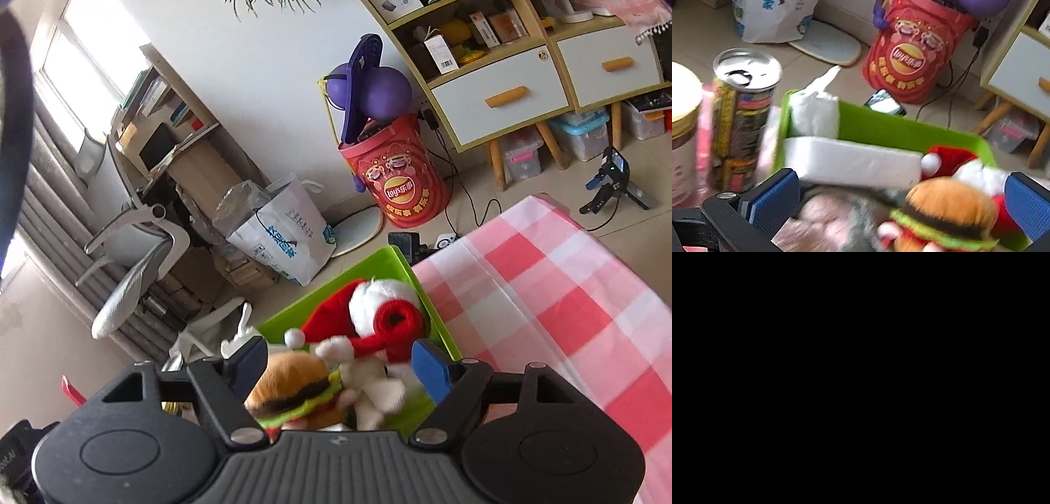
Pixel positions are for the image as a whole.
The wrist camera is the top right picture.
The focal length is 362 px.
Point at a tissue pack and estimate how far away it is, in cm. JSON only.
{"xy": [814, 108], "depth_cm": 32.7}
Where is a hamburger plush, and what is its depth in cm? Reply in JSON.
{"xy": [946, 224], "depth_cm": 23.2}
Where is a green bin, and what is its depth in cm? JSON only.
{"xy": [878, 127], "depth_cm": 40.6}
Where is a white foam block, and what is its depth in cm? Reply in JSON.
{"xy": [852, 161], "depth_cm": 25.7}
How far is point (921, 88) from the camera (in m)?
1.144
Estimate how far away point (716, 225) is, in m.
0.079
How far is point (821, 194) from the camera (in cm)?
27.1
